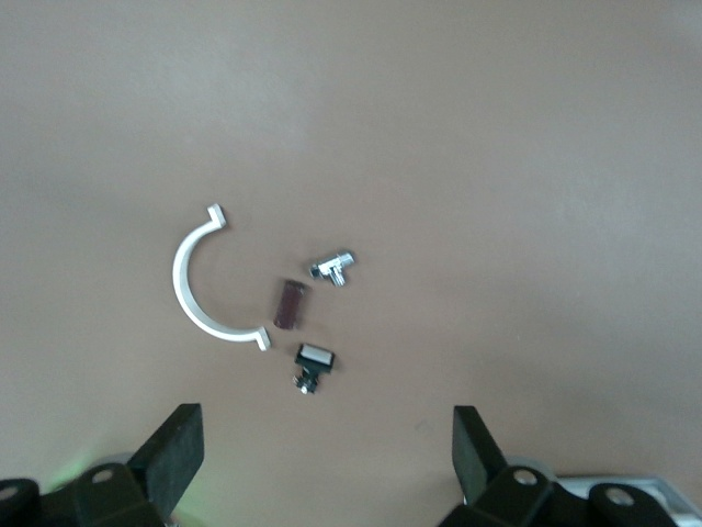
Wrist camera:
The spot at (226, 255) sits 570 mm from the camera.
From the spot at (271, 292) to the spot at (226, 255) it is 78 mm.
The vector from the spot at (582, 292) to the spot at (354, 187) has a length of 329 mm.
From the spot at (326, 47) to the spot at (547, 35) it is 262 mm.
